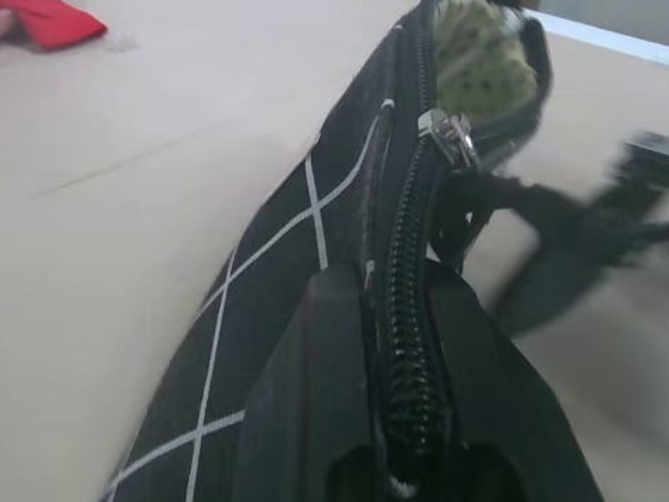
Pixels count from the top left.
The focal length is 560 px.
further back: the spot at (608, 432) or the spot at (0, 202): spot at (0, 202)
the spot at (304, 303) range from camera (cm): 7.3
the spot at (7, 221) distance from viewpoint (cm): 23.9
